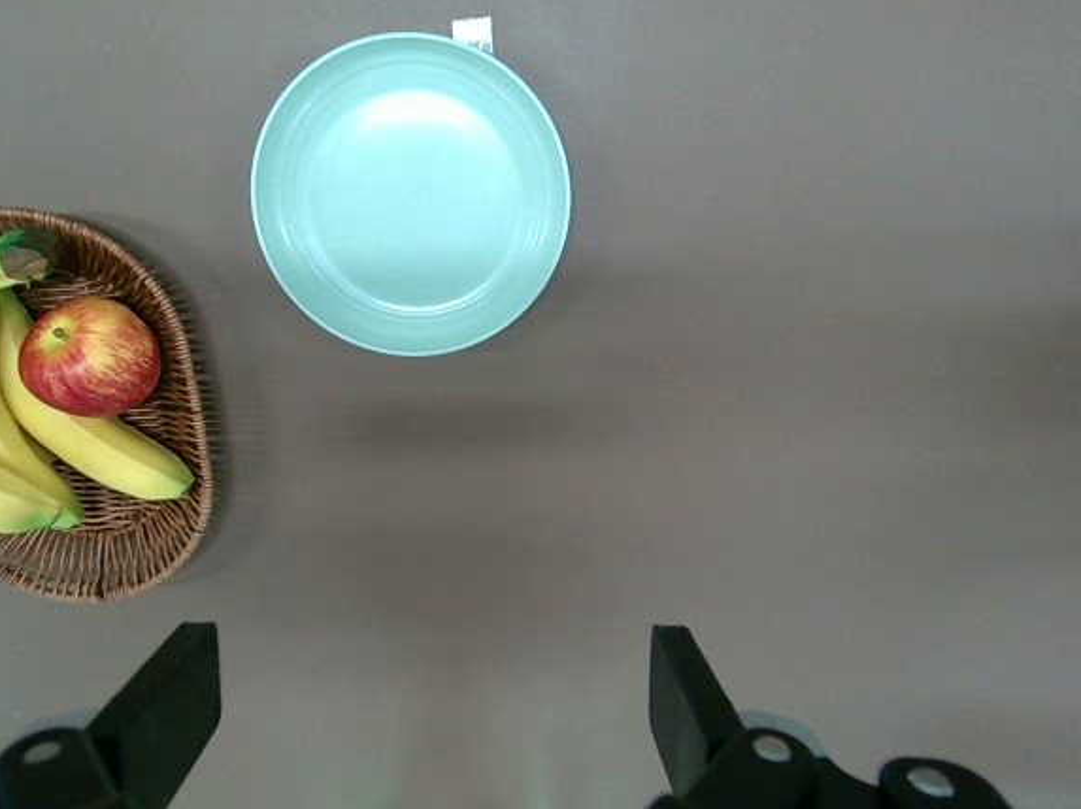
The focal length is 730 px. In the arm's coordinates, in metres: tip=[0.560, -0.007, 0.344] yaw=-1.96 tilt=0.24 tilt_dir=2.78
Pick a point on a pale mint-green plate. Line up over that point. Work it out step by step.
Pale mint-green plate: pixel (412, 172)
Going straight down, the gripper lands at: (463, 293)
Offset right in the image: about -0.031 m
Offset up in the image: about 0.078 m
Image right, in the arm's axes = (cos(yaw), sin(yaw)) = (cos(-1.96), sin(-1.96)) = (-0.379, -0.925)
Image up, in the arm's axes = (-sin(yaw), cos(yaw)) = (0.925, -0.379)
Move = offset right * image right + offset up * image up = -0.031 * (-0.379, -0.925) + 0.078 * (0.925, -0.379) = (0.084, -0.001) m
New position = tip + move = (0.560, -0.007) + (0.084, -0.001) = (0.644, -0.008) m
Length of the move = sqrt(0.084^2 + (-0.001)^2) = 0.084 m
Lined up before the move (within 0.02 m)? 0.084 >= 0.02, so no
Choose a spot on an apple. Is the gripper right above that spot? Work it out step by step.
Apple: pixel (89, 355)
Going straight down, the gripper lands at: (463, 293)
Offset right in the image: about -0.224 m
Offset up in the image: about -0.021 m
Image right, in the arm's axes = (cos(yaw), sin(yaw)) = (cos(-1.96), sin(-1.96)) = (-0.379, -0.925)
Image up, in the arm's axes = (-sin(yaw), cos(yaw)) = (0.925, -0.379)
Move = offset right * image right + offset up * image up = -0.224 * (-0.379, -0.925) + (-0.021) * (0.925, -0.379) = (0.065, 0.215) m
New position = tip + move = (0.560, -0.007) + (0.065, 0.215) = (0.625, 0.208) m
Length of the move = sqrt(0.065^2 + 0.215^2) = 0.225 m
Lined up (within 0.02 m)? 0.225 >= 0.02, so no
